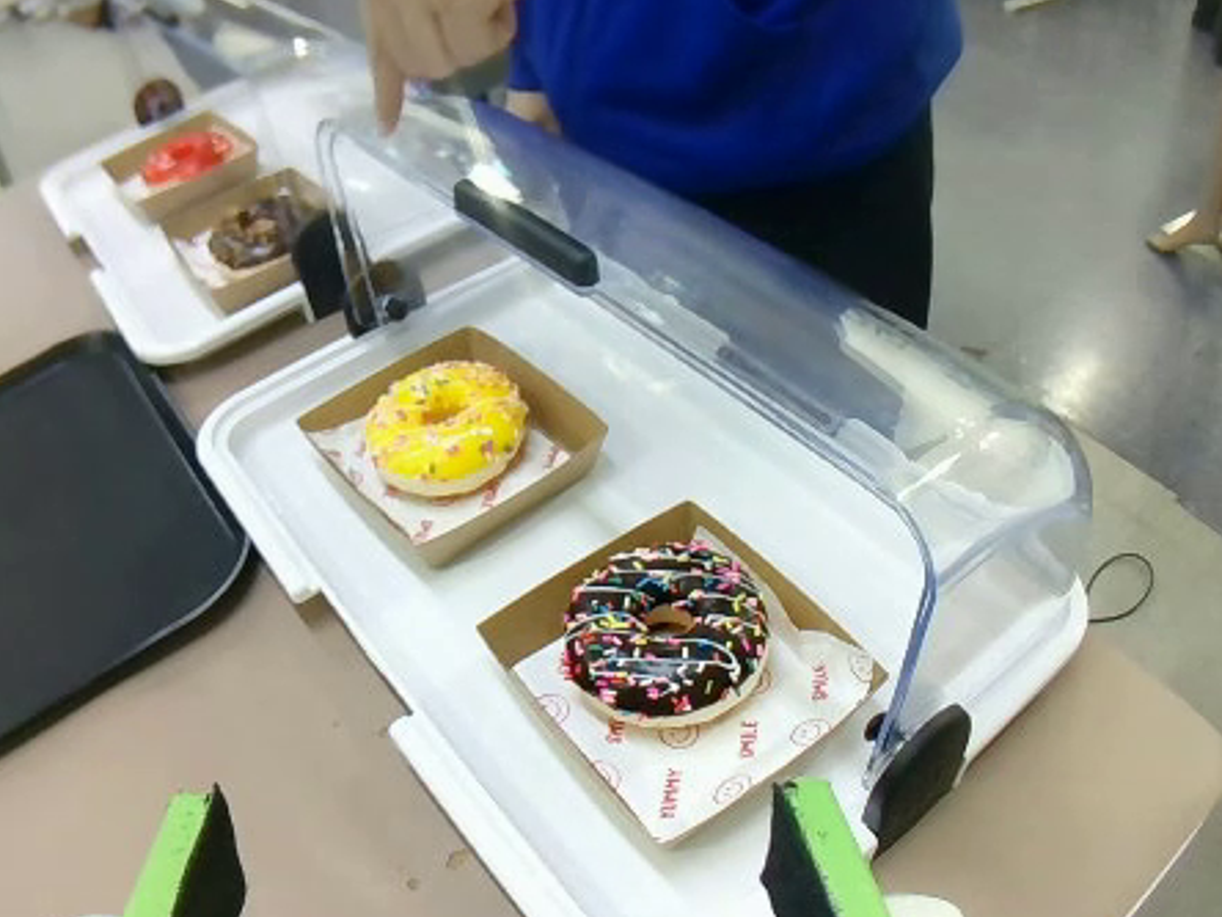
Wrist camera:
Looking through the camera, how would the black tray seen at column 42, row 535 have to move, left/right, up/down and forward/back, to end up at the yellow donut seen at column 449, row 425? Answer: 10.7 inches to the right, 2.6 inches up, 1.1 inches back
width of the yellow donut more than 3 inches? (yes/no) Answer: yes
